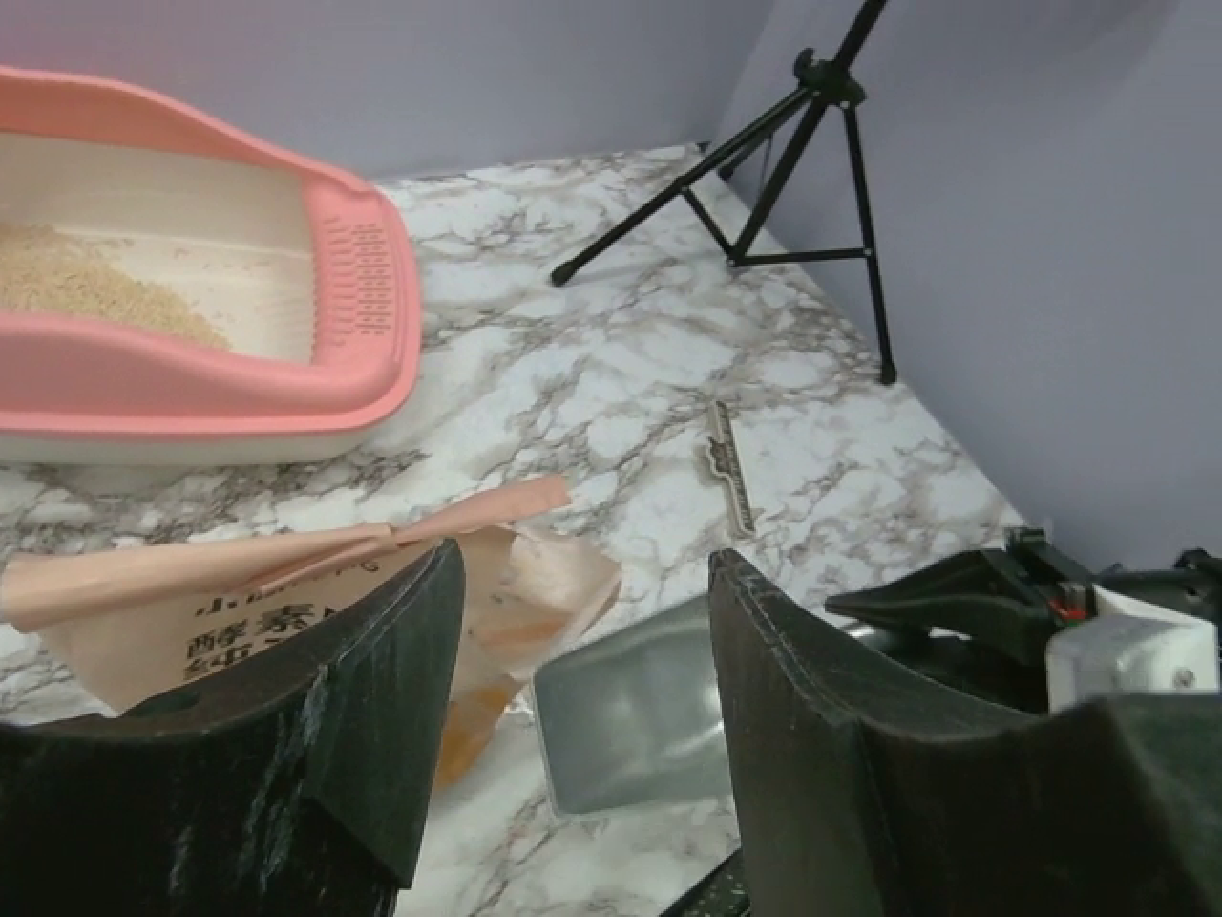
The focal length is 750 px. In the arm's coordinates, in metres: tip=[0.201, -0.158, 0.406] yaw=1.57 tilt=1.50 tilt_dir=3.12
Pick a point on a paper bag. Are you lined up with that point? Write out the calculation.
Paper bag: at (230, 631)
Spot straight below the gripper: (395, 858)
Error right in the picture: about -0.094 m
Error up in the picture: about 0.051 m
Picture right, in the arm's axes = (cos(yaw), sin(yaw)) = (cos(1.57), sin(1.57)) = (0.001, 1.000)
Picture up, in the arm's axes = (-sin(yaw), cos(yaw)) = (-1.000, 0.001)
Move = error right * picture right + error up * picture up = -0.094 * (0.001, 1.000) + 0.051 * (-1.000, 0.001) = (-0.051, -0.094) m
Goal = tip + move = (0.201, -0.158) + (-0.051, -0.094) = (0.150, -0.252) m
Length of the move = sqrt((-0.051)^2 + (-0.094)^2) = 0.107 m
Lined up (within 0.02 m)? 0.107 >= 0.02, so no
